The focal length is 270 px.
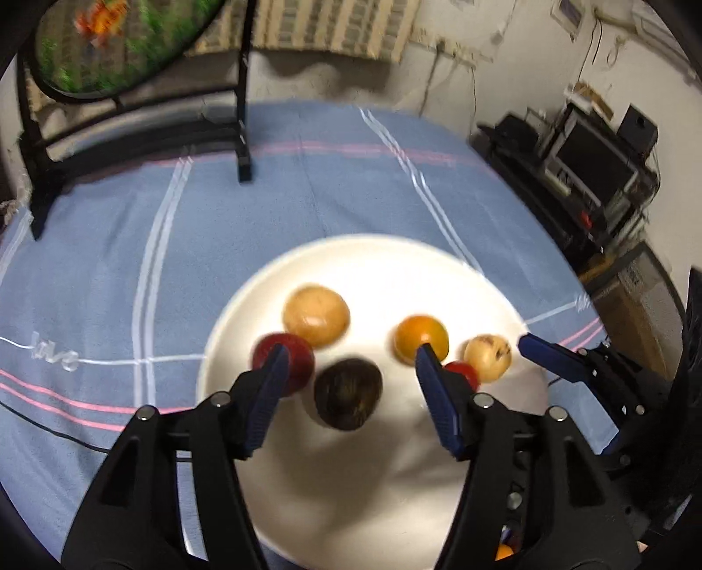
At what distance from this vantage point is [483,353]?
17.8 centimetres

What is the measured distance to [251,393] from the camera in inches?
3.16

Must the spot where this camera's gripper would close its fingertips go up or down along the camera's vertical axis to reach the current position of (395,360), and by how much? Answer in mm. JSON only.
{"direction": "down", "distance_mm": 26}

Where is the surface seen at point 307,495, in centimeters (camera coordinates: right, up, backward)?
(-2.6, -13.1, -12.2)

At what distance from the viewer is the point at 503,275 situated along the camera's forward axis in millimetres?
268

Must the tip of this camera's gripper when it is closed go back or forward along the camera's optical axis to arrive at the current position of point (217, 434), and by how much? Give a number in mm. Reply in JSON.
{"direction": "back", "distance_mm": 72}

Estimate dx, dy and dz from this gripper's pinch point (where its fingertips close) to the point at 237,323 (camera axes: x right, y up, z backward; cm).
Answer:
(-7.0, 0.6, -2.6)

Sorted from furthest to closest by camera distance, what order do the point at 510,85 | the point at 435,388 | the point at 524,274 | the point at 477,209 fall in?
the point at 510,85
the point at 477,209
the point at 524,274
the point at 435,388

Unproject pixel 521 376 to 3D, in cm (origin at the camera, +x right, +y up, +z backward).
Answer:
(14.6, -8.4, -18.5)

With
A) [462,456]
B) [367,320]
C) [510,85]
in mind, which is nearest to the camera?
[462,456]

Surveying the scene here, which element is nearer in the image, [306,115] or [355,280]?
[355,280]

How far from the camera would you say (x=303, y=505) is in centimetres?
11.7

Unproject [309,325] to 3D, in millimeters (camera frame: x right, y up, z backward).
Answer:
(-25, -30, -165)

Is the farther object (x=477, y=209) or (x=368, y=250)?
(x=477, y=209)

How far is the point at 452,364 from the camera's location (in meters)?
0.170

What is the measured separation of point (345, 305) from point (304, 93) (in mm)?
941

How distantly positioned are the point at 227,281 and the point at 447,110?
117.5 centimetres

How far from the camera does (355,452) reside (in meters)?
0.147

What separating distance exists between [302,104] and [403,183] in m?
0.288

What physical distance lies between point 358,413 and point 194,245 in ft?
0.662

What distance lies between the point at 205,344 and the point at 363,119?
0.443m

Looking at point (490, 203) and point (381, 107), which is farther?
point (381, 107)

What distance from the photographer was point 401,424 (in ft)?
0.537

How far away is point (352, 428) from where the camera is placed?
0.459ft

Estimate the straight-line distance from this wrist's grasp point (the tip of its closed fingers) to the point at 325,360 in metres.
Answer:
0.058

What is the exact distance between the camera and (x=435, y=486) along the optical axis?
0.453 feet

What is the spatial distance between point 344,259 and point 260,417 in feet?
0.489
